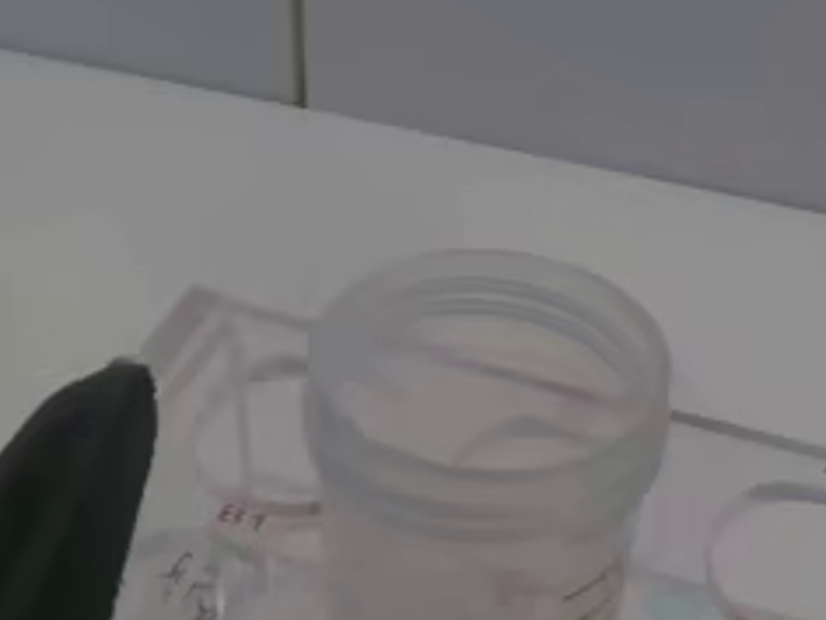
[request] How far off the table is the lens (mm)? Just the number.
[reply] 181
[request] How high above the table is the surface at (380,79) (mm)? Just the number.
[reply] 18
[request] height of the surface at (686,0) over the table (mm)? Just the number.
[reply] 55
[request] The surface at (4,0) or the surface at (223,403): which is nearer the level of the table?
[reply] surface at (223,403)
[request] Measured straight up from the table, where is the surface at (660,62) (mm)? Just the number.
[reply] 37
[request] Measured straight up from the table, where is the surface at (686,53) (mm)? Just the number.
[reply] 41
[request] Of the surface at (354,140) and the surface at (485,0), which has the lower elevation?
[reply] surface at (354,140)
